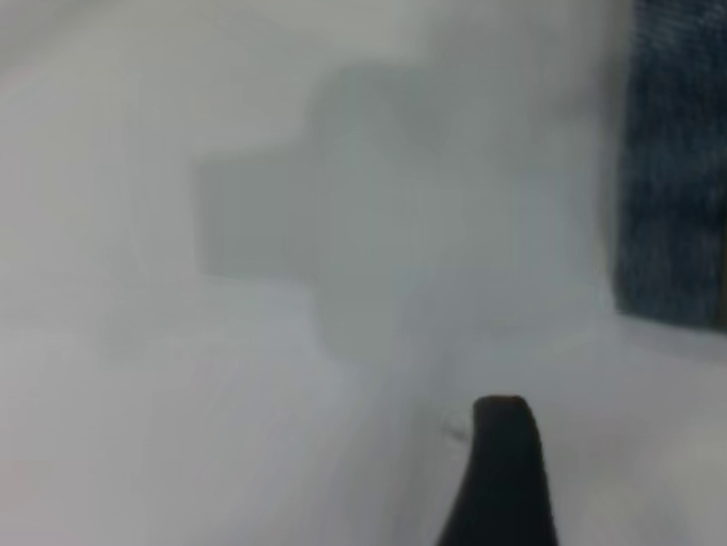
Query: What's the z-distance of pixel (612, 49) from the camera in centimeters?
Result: 15.4 centimeters
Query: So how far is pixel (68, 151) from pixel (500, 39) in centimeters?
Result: 7.7 centimeters
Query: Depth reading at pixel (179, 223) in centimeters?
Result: 17.1 centimeters
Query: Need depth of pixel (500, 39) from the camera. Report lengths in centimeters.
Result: 15.4 centimeters
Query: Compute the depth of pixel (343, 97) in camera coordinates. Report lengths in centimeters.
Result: 16.0 centimeters
